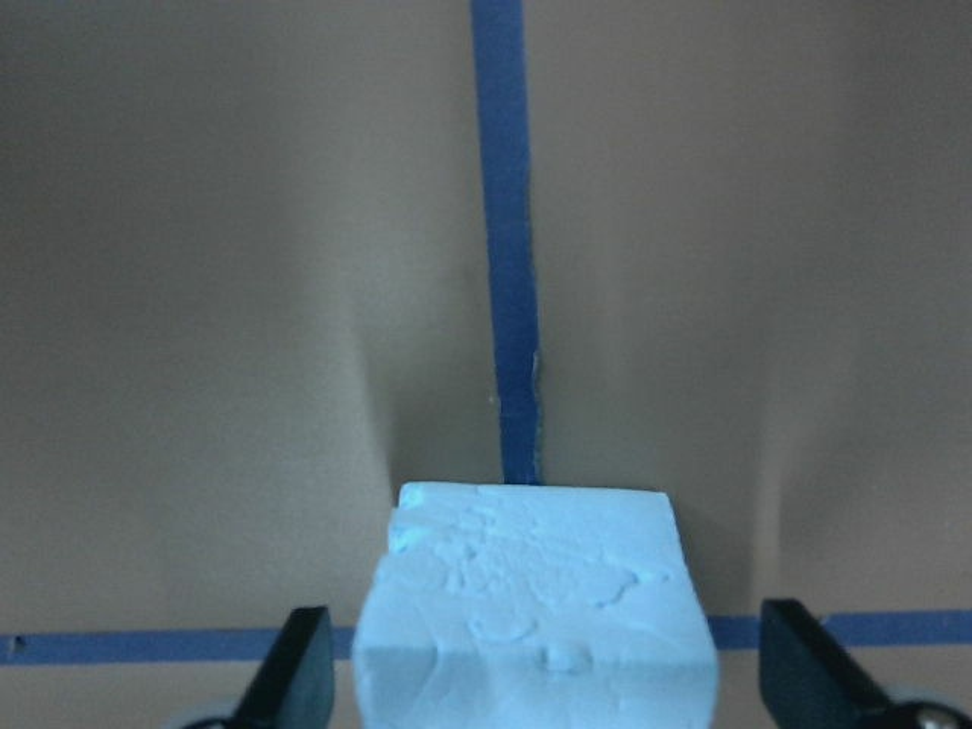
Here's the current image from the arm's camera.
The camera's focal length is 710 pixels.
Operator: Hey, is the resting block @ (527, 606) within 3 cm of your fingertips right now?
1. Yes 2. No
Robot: 2.
